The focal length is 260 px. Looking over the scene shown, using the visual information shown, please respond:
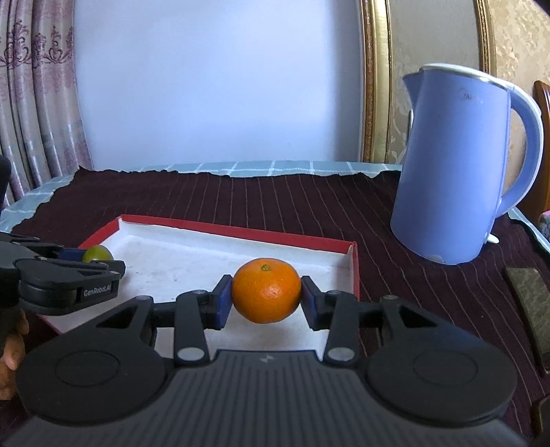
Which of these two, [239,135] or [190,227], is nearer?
[190,227]

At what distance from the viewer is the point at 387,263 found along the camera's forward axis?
26.7 centimetres

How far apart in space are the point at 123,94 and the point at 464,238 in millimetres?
1145

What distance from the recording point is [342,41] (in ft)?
1.949

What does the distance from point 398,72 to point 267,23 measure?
0.414m

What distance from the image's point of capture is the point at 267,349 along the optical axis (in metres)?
0.187

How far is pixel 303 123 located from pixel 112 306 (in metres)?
0.720

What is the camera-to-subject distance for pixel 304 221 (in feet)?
1.173

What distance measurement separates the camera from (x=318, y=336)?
7.68 inches

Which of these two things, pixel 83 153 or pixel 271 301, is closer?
pixel 271 301

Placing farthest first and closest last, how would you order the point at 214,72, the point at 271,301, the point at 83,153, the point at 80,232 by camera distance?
the point at 83,153 → the point at 214,72 → the point at 80,232 → the point at 271,301

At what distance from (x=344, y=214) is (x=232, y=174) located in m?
0.275

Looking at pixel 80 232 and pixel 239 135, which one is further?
pixel 239 135

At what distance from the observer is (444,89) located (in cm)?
19.7

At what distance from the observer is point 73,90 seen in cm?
84.6

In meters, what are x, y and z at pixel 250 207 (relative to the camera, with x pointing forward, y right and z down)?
(0.402, -0.026, -0.018)

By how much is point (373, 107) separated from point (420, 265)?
1.587 ft

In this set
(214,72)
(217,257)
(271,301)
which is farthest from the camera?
(214,72)

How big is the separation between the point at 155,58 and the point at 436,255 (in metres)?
1.002

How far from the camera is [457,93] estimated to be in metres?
0.186

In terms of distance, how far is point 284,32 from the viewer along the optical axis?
62.0 centimetres

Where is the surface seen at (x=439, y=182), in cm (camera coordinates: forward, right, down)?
(23.6, 19.3, -4.1)

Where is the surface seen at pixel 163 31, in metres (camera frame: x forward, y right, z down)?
(0.679, -0.368, -0.670)
